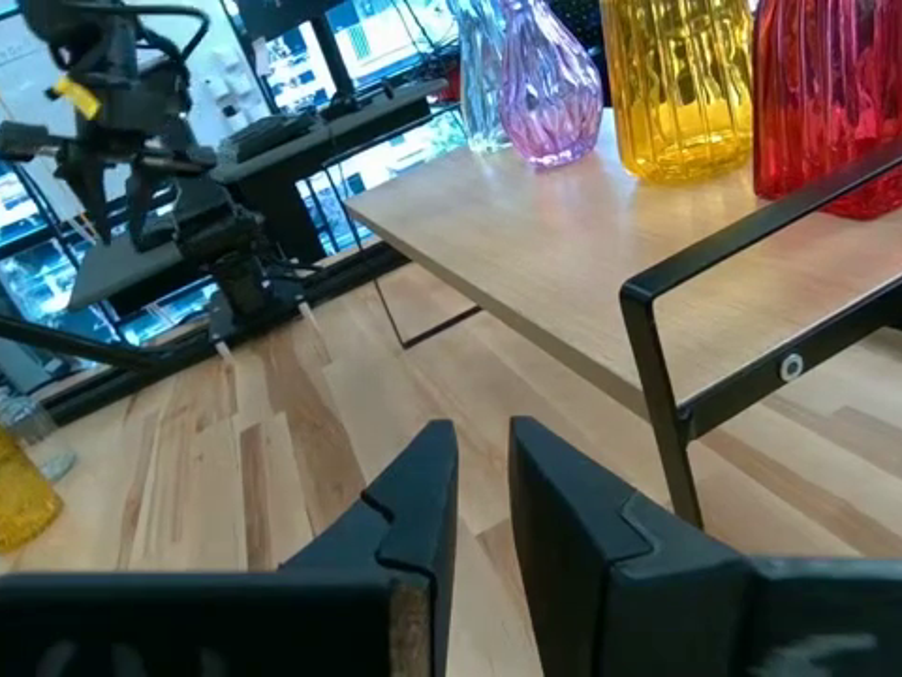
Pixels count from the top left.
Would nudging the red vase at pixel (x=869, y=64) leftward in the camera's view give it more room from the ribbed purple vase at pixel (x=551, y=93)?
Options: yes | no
no
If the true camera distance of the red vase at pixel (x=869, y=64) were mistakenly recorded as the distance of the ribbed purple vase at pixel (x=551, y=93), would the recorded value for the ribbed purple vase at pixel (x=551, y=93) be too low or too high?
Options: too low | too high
too low
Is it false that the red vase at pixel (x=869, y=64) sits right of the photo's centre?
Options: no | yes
no
